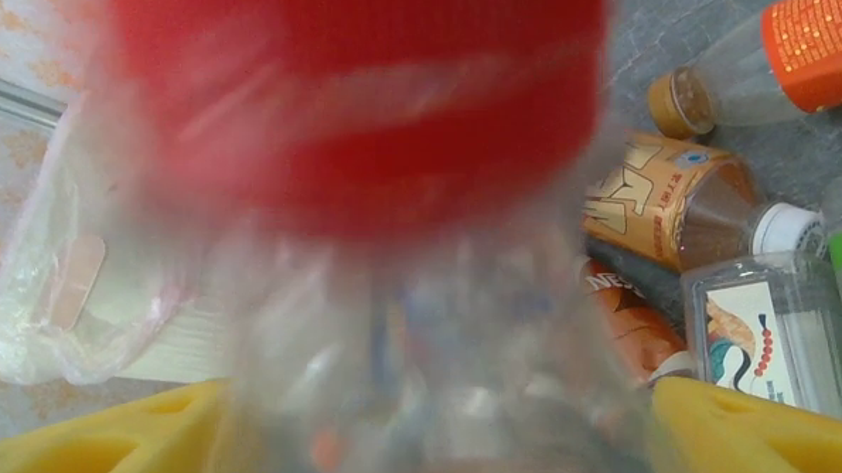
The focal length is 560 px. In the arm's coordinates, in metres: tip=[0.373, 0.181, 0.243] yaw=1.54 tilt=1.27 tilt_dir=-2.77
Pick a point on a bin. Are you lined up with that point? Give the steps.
Bin: pixel (75, 285)
Spot straight below the gripper: right of the image
Error right in the image ≈ -0.402 m
Error up in the image ≈ 0.163 m
Image right, in the arm's axes = (cos(yaw), sin(yaw)) = (cos(1.54), sin(1.54)) = (0.031, 1.000)
Image up, in the arm's axes = (-sin(yaw), cos(yaw)) = (-1.000, 0.031)
Move = error right * image right + error up * image up = -0.402 * (0.031, 1.000) + 0.163 * (-1.000, 0.031) = (-0.175, -0.397) m
Target = tip + move = (0.373, 0.181) + (-0.175, -0.397) = (0.198, -0.216) m
Distance to move = sqrt((-0.175)^2 + (-0.397)^2) = 0.434 m
Lined up (within 0.02 m)? 0.434 >= 0.02, so no
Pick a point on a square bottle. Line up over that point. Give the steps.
Square bottle: pixel (762, 333)
Spot straight below the gripper: right of the image
Error right in the image ≈ -0.009 m
Error up in the image ≈ 0.054 m
Image right, in the arm's axes = (cos(yaw), sin(yaw)) = (cos(1.54), sin(1.54)) = (0.031, 1.000)
Image up, in the arm's axes = (-sin(yaw), cos(yaw)) = (-1.000, 0.031)
Move = error right * image right + error up * image up = -0.009 * (0.031, 1.000) + 0.054 * (-1.000, 0.031) = (-0.054, -0.007) m
Target = tip + move = (0.373, 0.181) + (-0.054, -0.007) = (0.319, 0.174) m
Distance to move = sqrt((-0.054)^2 + (-0.007)^2) = 0.054 m
Lined up to begin with (within 0.02 m)? 0.054 >= 0.02, so no
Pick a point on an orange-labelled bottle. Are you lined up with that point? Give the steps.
Orange-labelled bottle: pixel (838, 30)
Spot straight below the gripper: right of the image
Error right in the image ≈ 0.063 m (measured in the arm's xy plane; from this camera angle, the point appears left of the landing spot)
Error up in the image ≈ 0.165 m
Image right, in the arm's axes = (cos(yaw), sin(yaw)) = (cos(1.54), sin(1.54)) = (0.031, 1.000)
Image up, in the arm's axes = (-sin(yaw), cos(yaw)) = (-1.000, 0.031)
Move = error right * image right + error up * image up = 0.063 * (0.031, 1.000) + 0.165 * (-1.000, 0.031) = (-0.163, 0.068) m
Target = tip + move = (0.373, 0.181) + (-0.163, 0.068) = (0.210, 0.249) m
Distance to move = sqrt((-0.163)^2 + 0.068^2) = 0.177 m
Lined up (within 0.02 m)? 0.177 >= 0.02, so no
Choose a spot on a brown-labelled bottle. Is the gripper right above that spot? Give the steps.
Brown-labelled bottle: pixel (671, 193)
Spot straight below the gripper: right of the image
Error right in the image ≈ -0.025 m
Error up in the image ≈ 0.128 m
Image right, in the arm's axes = (cos(yaw), sin(yaw)) = (cos(1.54), sin(1.54)) = (0.031, 1.000)
Image up, in the arm's axes = (-sin(yaw), cos(yaw)) = (-1.000, 0.031)
Move = error right * image right + error up * image up = -0.025 * (0.031, 1.000) + 0.128 * (-1.000, 0.031) = (-0.129, -0.021) m
Target = tip + move = (0.373, 0.181) + (-0.129, -0.021) = (0.244, 0.160) m
Distance to move = sqrt((-0.129)^2 + (-0.021)^2) = 0.131 m
Lined up (within 0.02 m)? 0.131 >= 0.02, so no
